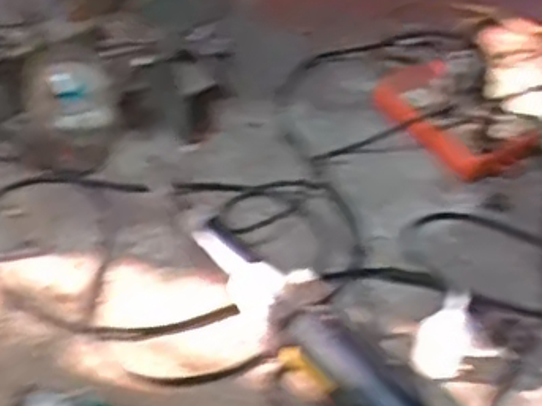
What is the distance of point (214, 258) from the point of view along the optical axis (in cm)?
85.7

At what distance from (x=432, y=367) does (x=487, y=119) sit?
0.33m

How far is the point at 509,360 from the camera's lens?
2.899ft

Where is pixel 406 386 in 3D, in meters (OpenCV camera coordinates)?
(0.114, 0.158, 0.789)

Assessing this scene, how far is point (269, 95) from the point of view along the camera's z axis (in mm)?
1099

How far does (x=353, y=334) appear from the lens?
2.631 feet

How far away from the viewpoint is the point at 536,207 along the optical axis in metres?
1.04

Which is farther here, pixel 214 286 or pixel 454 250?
pixel 454 250

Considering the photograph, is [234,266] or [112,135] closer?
[234,266]

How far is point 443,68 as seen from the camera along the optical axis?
1.05m

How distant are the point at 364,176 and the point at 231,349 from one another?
0.28m

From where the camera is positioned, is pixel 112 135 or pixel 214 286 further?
pixel 112 135

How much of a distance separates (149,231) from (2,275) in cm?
15.5

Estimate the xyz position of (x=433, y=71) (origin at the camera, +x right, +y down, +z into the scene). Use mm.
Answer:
(180, -148, 1060)

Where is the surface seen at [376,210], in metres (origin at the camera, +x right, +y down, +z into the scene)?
(0.114, 0.009, 1.013)

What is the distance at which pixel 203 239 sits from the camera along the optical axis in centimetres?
86.8

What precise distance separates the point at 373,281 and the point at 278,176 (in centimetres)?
17.5

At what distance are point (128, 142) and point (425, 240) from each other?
34.2 cm

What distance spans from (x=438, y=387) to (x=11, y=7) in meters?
0.67

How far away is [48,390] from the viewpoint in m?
0.74

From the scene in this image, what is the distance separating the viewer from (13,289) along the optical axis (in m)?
0.84
